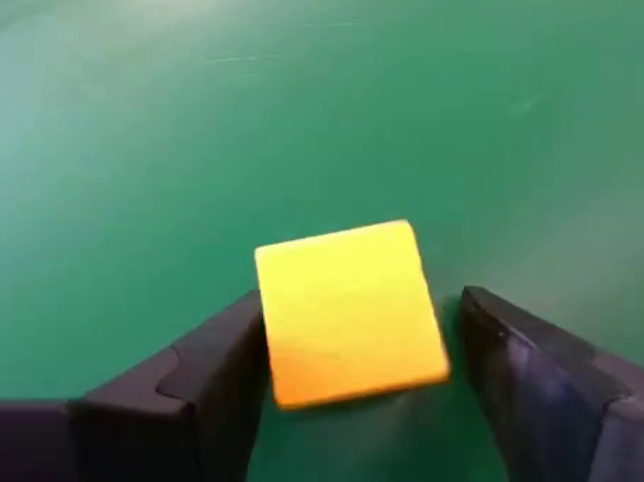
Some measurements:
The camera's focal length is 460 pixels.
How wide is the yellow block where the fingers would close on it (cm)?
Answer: 2.9 cm.
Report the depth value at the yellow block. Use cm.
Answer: 7.9 cm.
